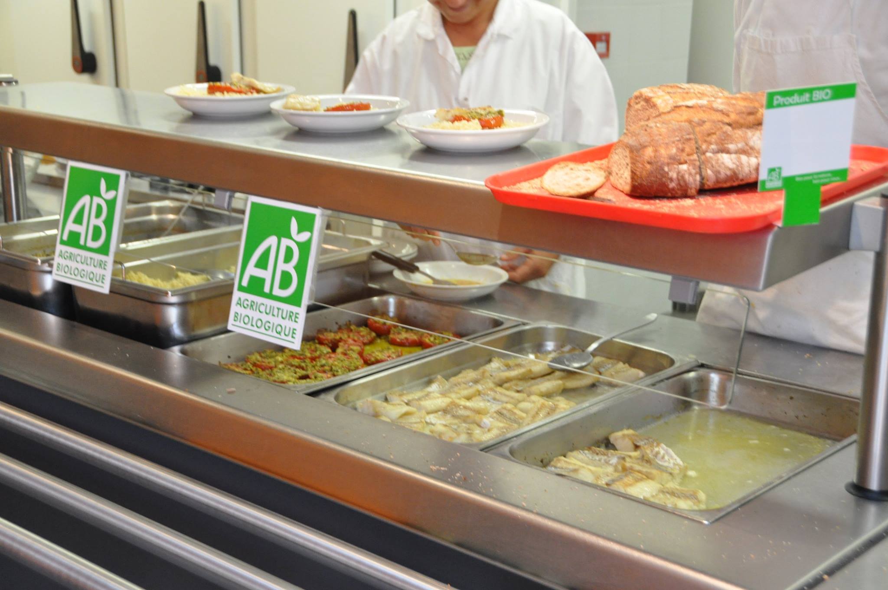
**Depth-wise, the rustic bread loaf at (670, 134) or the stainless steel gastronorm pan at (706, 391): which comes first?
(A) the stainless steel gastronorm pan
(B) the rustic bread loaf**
B

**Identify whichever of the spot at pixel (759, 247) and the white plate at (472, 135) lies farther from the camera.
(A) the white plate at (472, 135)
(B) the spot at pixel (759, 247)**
A

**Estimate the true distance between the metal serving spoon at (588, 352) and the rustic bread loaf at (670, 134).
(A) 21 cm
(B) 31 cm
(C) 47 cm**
C

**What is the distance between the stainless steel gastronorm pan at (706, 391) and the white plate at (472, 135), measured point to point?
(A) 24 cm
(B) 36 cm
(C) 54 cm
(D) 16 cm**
C

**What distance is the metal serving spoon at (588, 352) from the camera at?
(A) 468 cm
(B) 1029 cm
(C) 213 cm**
C

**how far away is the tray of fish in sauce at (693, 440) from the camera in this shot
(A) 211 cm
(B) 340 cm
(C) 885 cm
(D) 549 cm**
A

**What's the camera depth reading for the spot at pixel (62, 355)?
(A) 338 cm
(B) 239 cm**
B

